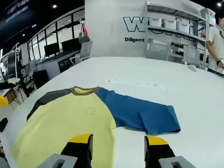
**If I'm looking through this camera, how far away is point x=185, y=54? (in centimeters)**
It's 145.1 centimeters away.

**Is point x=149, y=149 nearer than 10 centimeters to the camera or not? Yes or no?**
Yes.

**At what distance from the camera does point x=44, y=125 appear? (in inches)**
Depth: 9.1 inches.

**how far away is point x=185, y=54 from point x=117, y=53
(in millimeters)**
1779 millimeters or so.

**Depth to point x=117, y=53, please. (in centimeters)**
Depth: 255.0 centimeters.

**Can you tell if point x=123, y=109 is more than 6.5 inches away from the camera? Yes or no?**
Yes.

